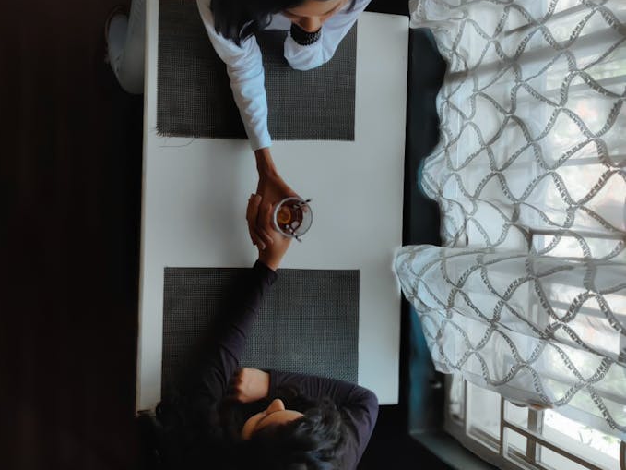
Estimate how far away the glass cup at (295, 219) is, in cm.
123.5
